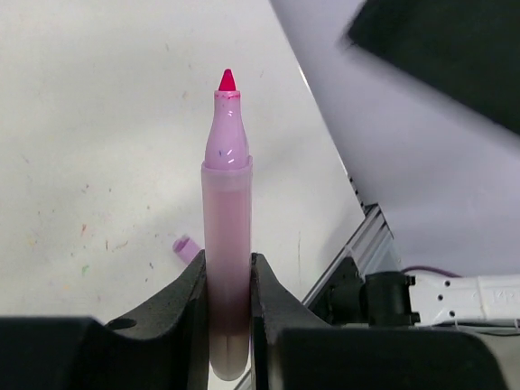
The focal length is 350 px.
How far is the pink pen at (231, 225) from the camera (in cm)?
10.7
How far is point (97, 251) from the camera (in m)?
0.339
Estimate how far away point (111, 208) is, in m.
0.357
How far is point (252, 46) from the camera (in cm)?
57.4
